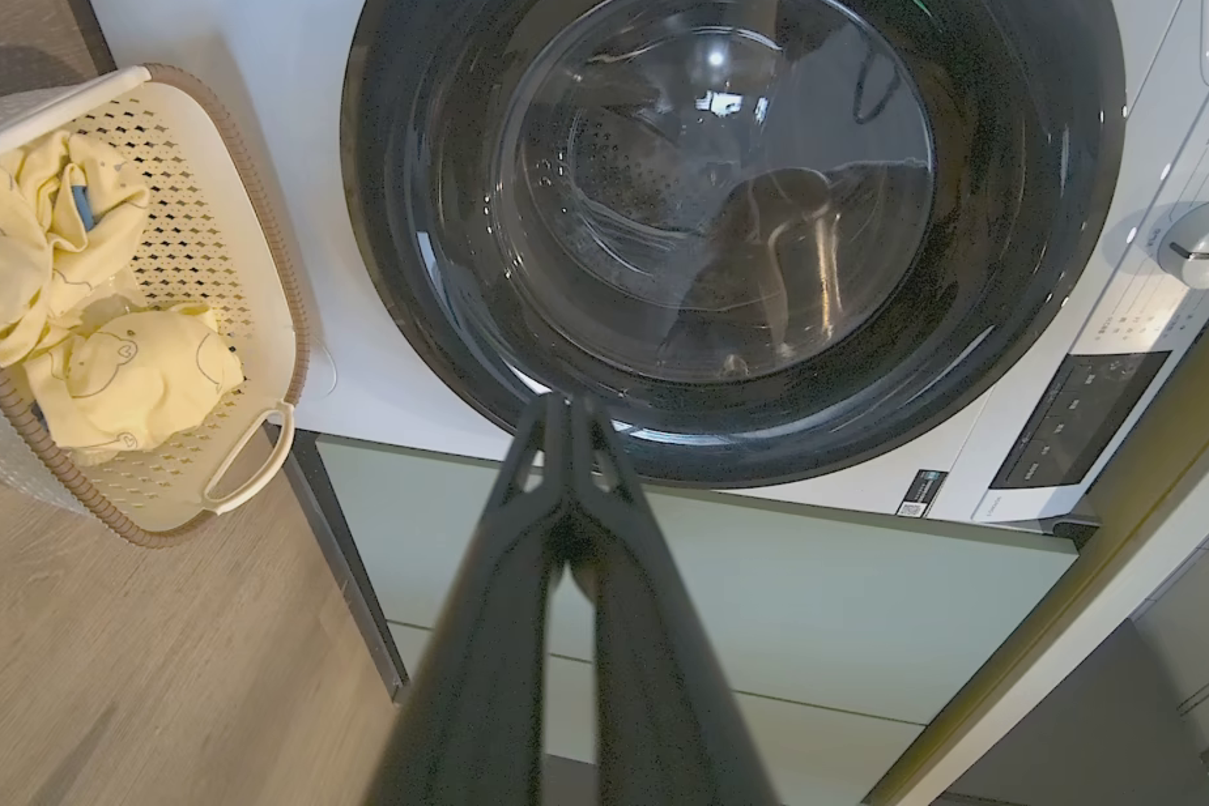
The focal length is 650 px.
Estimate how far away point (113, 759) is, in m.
0.575
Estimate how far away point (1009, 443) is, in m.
0.525
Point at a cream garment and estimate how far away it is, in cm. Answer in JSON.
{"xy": [132, 383], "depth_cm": 46.8}
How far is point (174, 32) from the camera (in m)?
0.461
